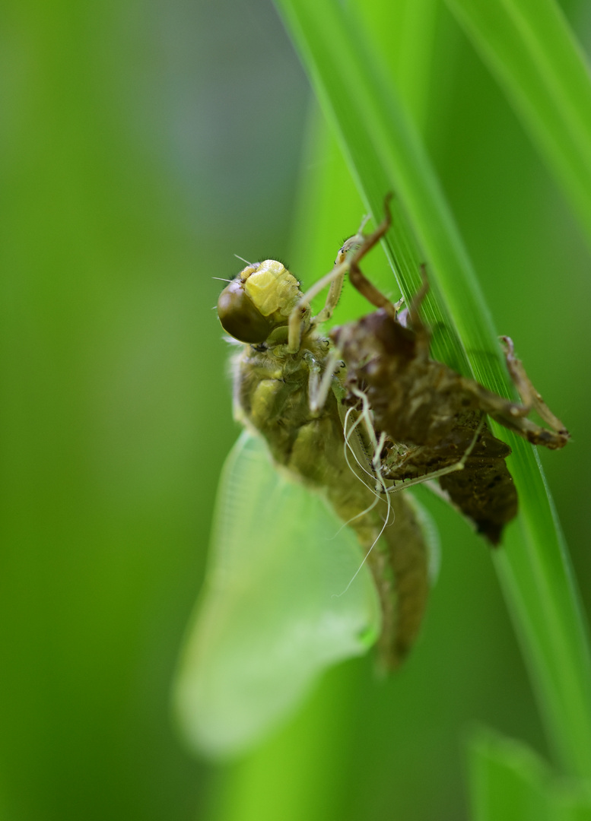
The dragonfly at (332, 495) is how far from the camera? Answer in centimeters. 8.0 cm
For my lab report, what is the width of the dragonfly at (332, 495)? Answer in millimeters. 23 mm
